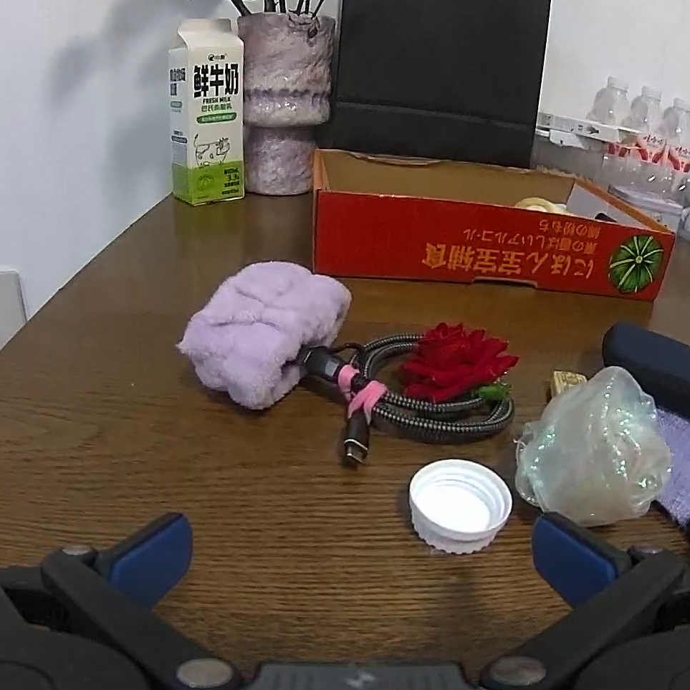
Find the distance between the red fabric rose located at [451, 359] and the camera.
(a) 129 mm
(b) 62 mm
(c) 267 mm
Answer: (c)
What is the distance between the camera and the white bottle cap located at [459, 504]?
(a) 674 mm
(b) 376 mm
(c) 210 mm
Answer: (c)
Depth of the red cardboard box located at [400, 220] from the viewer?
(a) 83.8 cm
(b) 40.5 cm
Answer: (b)
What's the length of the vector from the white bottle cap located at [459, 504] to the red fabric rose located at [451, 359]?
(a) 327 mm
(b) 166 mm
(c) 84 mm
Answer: (c)
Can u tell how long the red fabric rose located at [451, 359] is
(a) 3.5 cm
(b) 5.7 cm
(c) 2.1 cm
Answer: (b)
